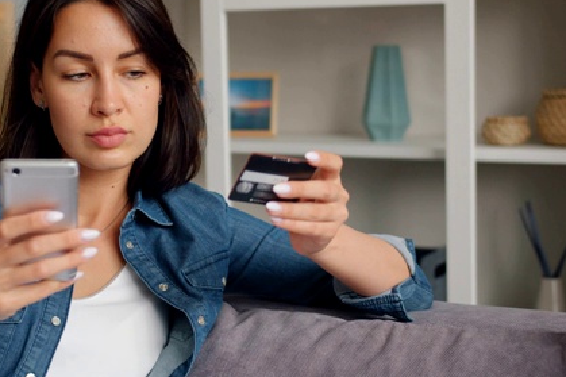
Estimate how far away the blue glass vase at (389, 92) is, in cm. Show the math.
Edges: (386, 44), (386, 141)
Real span ≈ 23.4 cm
Apparent span = 141 - 44 = 97 px
Focal length ≈ 1040 px
Depth = focal length × real span / apparent span = 1040 × 23.4 / 97 = 250.9 cm
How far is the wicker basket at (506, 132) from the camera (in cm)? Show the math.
Edges: (480, 131), (531, 131)
Real span ≈ 11.1 cm
Apparent span = 531 - 480 = 51 px
Depth = focal length × real span / apparent span = 1040 × 11.1 / 51 = 226.4 cm
